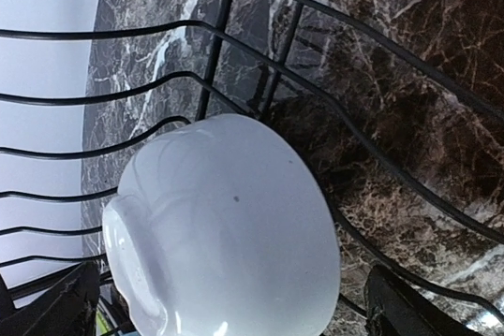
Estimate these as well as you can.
Gripper-to-white bowl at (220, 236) alignment offset, please. Measure in centimetres. Roughly is fine.
0 cm to the left, 3 cm up
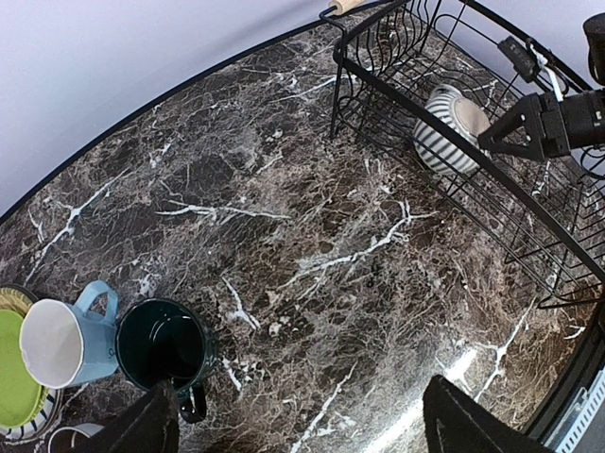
Gripper-to-striped grey dish at (448, 104) alignment offset, please. Measure in centimetres. Roughly is fine.
17 cm to the right, 8 cm up
